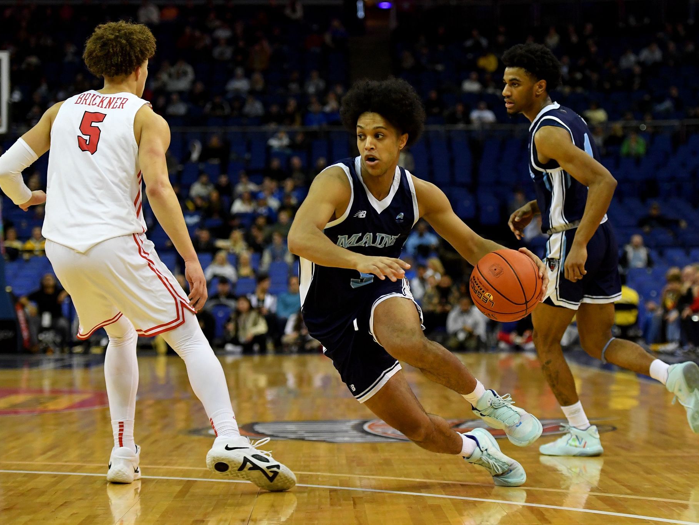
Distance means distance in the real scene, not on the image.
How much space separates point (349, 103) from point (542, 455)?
2175 millimetres

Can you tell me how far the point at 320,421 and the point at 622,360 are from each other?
2.15 meters

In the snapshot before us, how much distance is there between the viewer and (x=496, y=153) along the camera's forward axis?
1578 cm

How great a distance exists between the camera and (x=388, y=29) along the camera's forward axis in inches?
886

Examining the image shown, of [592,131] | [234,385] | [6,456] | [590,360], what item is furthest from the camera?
[592,131]

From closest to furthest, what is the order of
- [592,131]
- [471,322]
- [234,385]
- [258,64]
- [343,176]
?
1. [343,176]
2. [234,385]
3. [471,322]
4. [592,131]
5. [258,64]

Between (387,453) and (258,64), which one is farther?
(258,64)

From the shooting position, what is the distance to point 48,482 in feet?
12.0

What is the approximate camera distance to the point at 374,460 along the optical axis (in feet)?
13.7

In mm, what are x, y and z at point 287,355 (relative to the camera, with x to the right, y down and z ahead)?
(-882, 1326, 11493)

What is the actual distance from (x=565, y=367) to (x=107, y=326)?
246 centimetres

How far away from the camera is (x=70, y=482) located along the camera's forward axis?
3.68 m

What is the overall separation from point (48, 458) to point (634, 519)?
2.95m

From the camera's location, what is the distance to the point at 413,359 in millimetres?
3279

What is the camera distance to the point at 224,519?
3.00m

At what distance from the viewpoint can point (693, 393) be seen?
4122 mm

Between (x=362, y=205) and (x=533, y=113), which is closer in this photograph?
(x=362, y=205)

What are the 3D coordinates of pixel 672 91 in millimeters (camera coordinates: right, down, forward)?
(6939, -3661, 17349)

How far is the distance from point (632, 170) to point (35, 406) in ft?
40.9

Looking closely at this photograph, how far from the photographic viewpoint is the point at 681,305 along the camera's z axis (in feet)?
35.6

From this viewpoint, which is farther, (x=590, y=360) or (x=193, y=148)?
(x=193, y=148)

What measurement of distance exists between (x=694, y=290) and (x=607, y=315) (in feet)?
22.9

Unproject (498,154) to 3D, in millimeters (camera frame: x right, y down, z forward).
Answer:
(2919, -2119, 15816)
